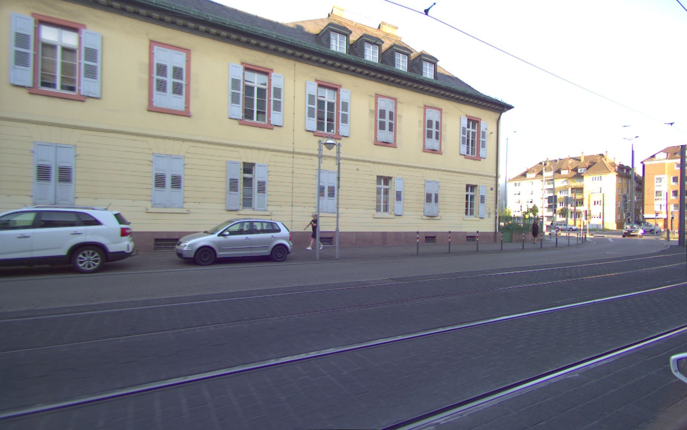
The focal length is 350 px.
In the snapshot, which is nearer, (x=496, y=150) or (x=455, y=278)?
(x=455, y=278)

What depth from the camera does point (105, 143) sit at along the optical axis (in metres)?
12.9

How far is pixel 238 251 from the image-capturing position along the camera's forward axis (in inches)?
458

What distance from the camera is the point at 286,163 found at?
54.1 ft

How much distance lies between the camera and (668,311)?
225 inches

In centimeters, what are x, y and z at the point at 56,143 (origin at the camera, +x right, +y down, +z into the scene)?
(-1007, -248, 1224)

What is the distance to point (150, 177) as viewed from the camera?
13685 millimetres

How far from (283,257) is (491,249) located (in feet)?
35.0

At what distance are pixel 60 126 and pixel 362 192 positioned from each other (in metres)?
12.6

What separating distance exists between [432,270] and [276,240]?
5.52m

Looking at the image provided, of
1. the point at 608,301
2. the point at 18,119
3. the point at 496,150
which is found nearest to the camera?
the point at 608,301

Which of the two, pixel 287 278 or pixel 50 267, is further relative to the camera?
pixel 50 267

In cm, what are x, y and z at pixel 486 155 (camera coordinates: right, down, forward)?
(935, -397, 2351)

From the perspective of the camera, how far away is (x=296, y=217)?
16.8 m

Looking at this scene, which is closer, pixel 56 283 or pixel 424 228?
pixel 56 283

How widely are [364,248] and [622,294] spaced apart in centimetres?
1005

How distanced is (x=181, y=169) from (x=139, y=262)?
4.66 meters

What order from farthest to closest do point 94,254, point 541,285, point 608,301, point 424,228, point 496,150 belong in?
point 496,150, point 424,228, point 94,254, point 541,285, point 608,301

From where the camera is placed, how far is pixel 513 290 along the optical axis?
708 centimetres

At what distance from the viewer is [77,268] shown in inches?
366

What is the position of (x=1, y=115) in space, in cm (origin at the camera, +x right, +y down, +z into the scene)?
(-1129, -319, 1153)

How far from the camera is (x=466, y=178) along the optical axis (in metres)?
22.6

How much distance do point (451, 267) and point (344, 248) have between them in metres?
6.10
